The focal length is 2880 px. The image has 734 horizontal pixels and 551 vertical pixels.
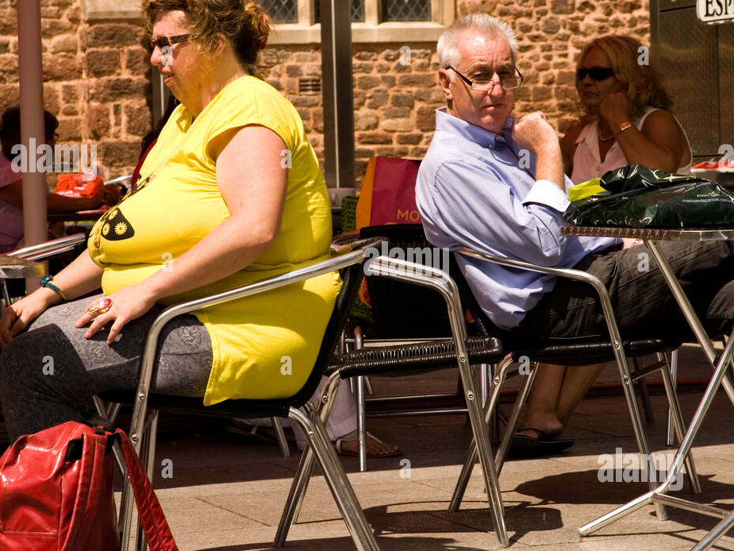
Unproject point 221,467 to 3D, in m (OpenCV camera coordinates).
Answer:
(-0.53, 0.69, 10.44)

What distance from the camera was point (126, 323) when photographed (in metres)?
6.42

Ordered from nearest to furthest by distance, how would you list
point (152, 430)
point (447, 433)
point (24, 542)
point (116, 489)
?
point (24, 542), point (152, 430), point (116, 489), point (447, 433)

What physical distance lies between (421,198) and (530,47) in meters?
27.4

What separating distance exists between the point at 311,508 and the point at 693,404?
3.97 meters

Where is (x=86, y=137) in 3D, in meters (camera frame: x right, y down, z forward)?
(-3.06, -1.50, 31.54)

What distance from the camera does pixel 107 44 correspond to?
31157 mm

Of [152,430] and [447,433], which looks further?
[447,433]

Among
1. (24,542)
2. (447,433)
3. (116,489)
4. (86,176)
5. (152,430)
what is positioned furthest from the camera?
(86,176)

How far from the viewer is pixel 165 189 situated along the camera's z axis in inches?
269

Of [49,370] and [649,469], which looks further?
[649,469]

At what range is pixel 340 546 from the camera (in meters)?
7.98

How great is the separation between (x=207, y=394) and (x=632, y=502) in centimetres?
202

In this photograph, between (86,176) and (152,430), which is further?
(86,176)

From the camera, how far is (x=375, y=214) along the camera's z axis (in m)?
11.0

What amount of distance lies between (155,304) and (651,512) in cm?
257

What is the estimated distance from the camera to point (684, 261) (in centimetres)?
832

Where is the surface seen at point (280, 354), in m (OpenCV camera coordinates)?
(-0.20, 0.18, 6.54)

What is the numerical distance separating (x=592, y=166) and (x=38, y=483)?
249 inches

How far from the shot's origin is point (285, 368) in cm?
656

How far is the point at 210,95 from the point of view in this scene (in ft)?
23.2

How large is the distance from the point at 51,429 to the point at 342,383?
5.16 meters

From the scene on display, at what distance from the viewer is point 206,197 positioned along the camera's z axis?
677 cm
